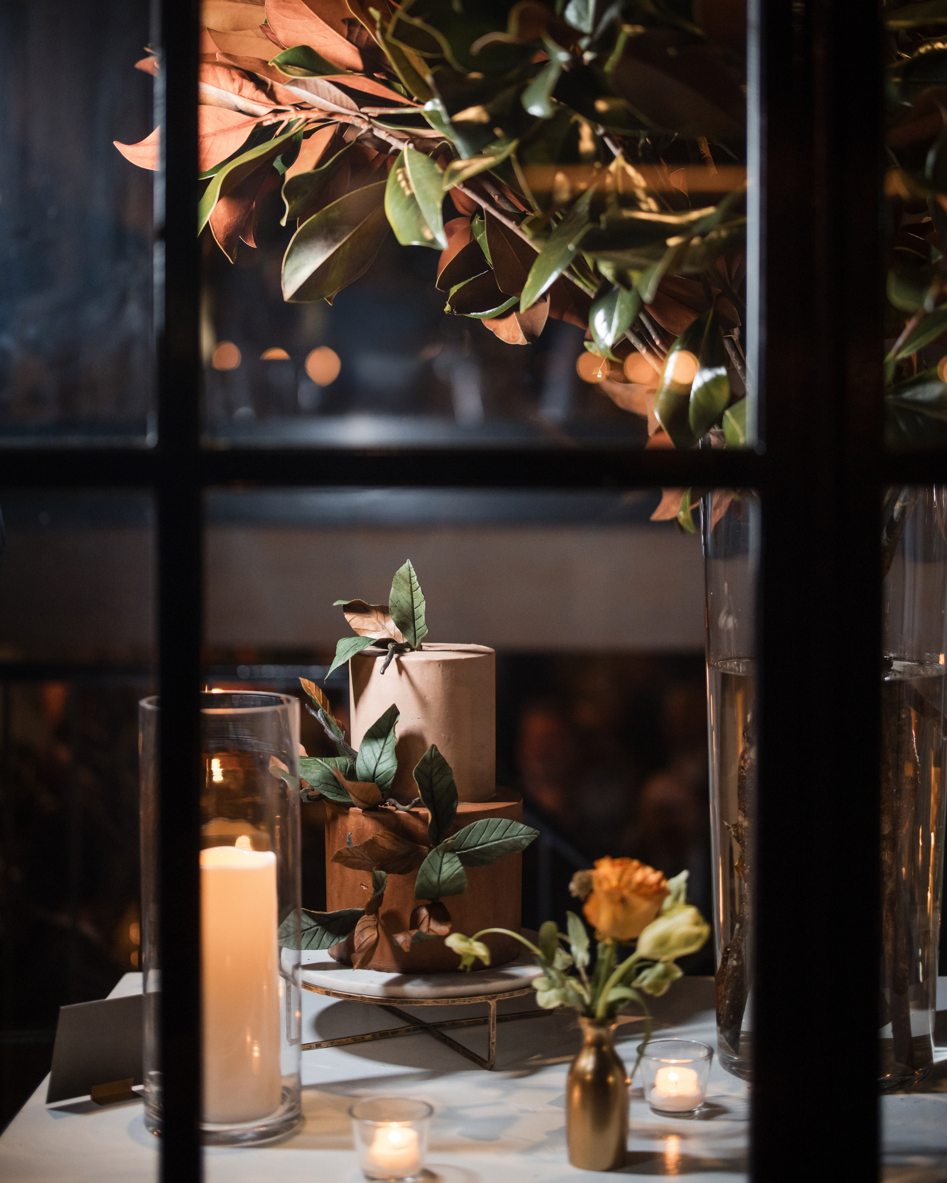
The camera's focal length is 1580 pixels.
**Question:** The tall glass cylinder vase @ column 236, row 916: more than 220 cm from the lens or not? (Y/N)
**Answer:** N

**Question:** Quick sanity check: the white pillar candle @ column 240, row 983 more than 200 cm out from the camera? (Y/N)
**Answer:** N

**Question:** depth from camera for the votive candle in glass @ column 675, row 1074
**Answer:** The camera's distance to the votive candle in glass @ column 675, row 1074 comes out to 120.2 cm.

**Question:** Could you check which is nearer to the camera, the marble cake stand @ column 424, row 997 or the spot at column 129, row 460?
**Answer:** In this photo, of the marble cake stand @ column 424, row 997 and the spot at column 129, row 460, the one closer to the camera is the spot at column 129, row 460.

